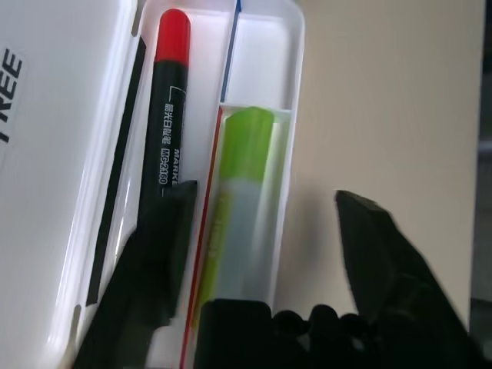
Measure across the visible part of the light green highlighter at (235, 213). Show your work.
Real span ≈ 2.0 cm
Opposite edges: (214, 210), (256, 216)
Span in the image = √((256 - 214)² + (216 - 210)²) = 42 px
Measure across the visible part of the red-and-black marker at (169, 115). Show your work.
Real span ≈ 1.7 cm
Opposite edges: (149, 113), (182, 117)
Span in the image = √((182 - 149)² + (117 - 113)²) = 33 px
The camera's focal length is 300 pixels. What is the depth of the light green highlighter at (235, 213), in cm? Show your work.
Distance from the camera = focal length · real span / span in the image = 300 · 2.0 / 42 = 14.3 cm
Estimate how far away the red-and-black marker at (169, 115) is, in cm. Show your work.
Distance from the camera = focal length · real span / span in the image = 300 · 1.7 / 33 = 15.5 cm
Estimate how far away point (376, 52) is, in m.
0.163
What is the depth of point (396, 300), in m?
0.068
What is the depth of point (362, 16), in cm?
16.7
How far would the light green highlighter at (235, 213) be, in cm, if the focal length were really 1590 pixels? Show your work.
Distance from the camera = focal length · real span / span in the image = 1590 · 2.0 / 42 = 75.7 cm
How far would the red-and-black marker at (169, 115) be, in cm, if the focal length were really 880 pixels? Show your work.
Distance from the camera = focal length · real span / span in the image = 880 · 1.7 / 33 = 45.3 cm
